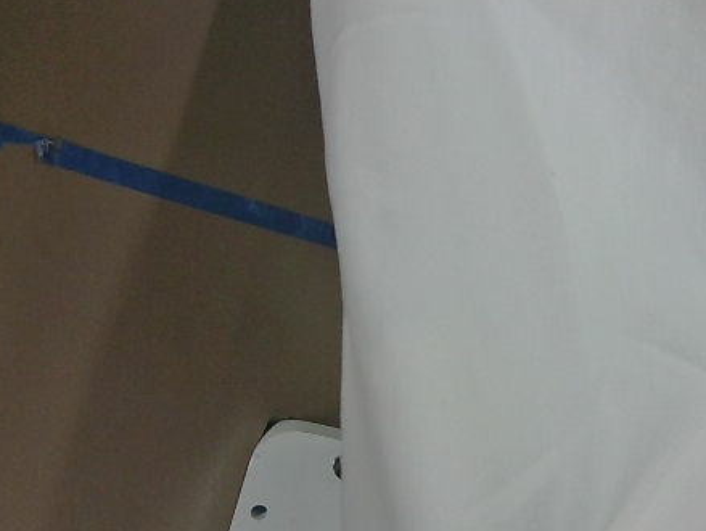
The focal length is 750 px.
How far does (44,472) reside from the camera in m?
0.321

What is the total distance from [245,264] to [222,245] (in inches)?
0.47

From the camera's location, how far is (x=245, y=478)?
1.069 ft

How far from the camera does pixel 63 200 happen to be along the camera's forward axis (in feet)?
0.976

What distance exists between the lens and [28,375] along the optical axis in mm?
311

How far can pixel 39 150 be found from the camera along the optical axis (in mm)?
293

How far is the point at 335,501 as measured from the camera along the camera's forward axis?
330 millimetres

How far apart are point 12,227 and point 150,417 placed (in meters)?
0.094

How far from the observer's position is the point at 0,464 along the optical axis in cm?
31.7

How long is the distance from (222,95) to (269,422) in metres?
0.138

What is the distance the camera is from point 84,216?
30.0cm

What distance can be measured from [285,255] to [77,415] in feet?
0.359

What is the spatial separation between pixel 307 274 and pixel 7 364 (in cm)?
12.6

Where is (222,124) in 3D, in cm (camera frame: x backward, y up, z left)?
(-29.7, 5.5, 5.1)

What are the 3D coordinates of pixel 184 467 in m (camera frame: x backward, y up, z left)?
(-0.326, -0.087, 0.072)

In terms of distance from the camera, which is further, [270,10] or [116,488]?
[116,488]

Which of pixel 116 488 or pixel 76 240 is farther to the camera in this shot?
pixel 116 488

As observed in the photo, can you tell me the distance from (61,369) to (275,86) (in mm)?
144

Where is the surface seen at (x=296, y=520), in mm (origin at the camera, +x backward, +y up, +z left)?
(-330, -113, 25)

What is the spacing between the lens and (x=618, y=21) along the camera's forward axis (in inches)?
11.60

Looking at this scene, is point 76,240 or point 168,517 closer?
point 76,240
